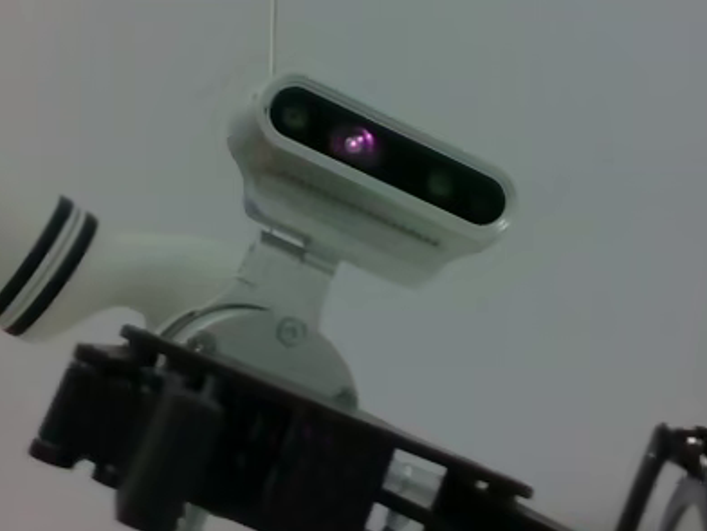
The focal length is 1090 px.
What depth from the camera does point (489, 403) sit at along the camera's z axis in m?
0.793

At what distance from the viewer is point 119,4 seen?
0.703 metres

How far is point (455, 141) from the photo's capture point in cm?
75.4

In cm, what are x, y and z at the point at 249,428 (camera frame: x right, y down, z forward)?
(-2.6, 4.1, 27.9)

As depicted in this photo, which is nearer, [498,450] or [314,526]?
[314,526]

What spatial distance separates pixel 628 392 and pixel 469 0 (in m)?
0.309

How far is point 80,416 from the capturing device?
0.962ft

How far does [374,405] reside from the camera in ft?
2.559

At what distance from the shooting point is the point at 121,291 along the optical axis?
0.418 meters

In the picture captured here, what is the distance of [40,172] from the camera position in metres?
0.714

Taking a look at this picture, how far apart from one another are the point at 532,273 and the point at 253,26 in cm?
26.2

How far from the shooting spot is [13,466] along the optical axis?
29.33 inches

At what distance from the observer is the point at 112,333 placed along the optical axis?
736 millimetres

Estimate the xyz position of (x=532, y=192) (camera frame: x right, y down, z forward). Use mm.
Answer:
(127, -52, 770)

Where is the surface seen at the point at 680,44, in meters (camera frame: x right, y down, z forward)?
(0.232, -0.157, 0.769)

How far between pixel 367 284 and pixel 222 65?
0.588 ft

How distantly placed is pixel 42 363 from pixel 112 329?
0.167 feet

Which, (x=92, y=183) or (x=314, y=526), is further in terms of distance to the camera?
(x=92, y=183)

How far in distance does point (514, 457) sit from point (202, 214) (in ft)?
0.947

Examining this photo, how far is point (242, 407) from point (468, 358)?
0.518 meters

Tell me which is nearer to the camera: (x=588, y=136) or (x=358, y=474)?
(x=358, y=474)
